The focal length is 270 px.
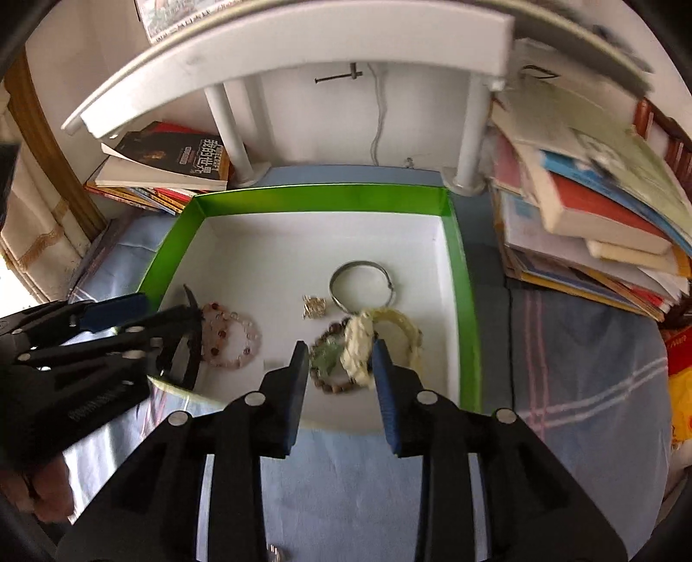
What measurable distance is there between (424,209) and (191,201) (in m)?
0.249

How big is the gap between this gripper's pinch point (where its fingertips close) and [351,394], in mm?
84

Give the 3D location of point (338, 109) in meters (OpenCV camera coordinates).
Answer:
(-0.005, -0.258, 0.339)

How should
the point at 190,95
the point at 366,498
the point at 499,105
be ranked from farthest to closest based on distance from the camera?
the point at 190,95 > the point at 499,105 > the point at 366,498

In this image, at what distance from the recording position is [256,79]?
306 mm

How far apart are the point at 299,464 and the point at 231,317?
0.499 feet

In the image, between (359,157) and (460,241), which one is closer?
(460,241)

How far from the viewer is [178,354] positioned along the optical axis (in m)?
0.223

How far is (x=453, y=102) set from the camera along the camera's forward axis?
291 millimetres

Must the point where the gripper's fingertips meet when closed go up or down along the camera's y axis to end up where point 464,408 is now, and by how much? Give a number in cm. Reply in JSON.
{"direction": "down", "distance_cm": 4.1}

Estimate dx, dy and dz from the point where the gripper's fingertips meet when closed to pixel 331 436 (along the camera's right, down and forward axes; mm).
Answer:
(-10, 83, 51)

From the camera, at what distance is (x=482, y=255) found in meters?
0.259

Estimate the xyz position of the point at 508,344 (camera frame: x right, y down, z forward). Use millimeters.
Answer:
(149, 57, 201)

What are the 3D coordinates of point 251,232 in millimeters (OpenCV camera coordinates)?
(-106, -57, 296)

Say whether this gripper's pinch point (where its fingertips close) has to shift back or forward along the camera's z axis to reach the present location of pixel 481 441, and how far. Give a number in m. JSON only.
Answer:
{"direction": "back", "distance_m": 0.067}

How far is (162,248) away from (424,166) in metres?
0.392

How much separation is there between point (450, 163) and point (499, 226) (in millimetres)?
195

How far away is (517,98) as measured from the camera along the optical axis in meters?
0.141

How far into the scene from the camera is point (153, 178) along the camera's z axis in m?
0.281

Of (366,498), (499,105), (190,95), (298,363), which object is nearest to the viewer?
(298,363)

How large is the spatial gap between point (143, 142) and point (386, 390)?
18.95 inches

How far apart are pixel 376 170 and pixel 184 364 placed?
1.213 feet

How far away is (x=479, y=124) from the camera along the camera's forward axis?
0.805ft

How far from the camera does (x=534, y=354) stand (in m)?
0.189

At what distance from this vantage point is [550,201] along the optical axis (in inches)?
5.34

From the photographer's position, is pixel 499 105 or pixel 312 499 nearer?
pixel 312 499

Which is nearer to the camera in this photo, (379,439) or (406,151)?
(379,439)
